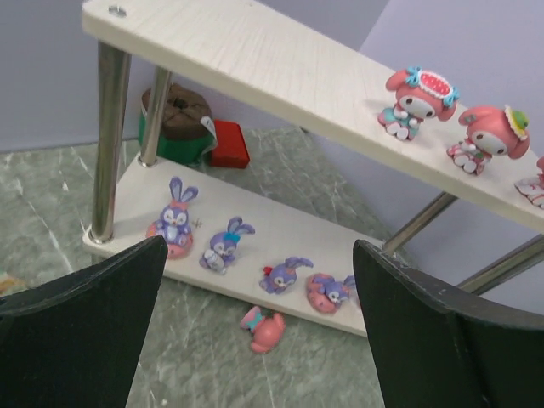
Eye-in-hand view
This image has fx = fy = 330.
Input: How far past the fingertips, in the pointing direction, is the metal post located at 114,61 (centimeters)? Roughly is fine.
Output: 17 centimeters
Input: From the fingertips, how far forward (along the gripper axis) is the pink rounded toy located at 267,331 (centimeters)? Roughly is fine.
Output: 8 centimeters
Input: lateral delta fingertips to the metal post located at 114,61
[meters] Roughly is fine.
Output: 0.12 meters left
